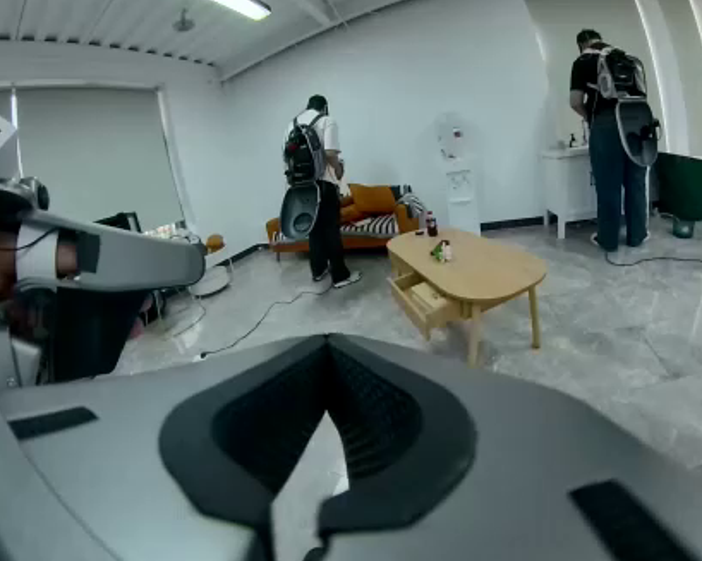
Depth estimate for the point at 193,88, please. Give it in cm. 247.9 cm
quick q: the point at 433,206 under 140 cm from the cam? nope
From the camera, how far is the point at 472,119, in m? 2.226 m
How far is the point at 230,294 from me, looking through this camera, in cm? 256.9 cm
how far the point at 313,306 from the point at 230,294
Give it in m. 1.053 m
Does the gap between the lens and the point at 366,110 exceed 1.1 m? yep
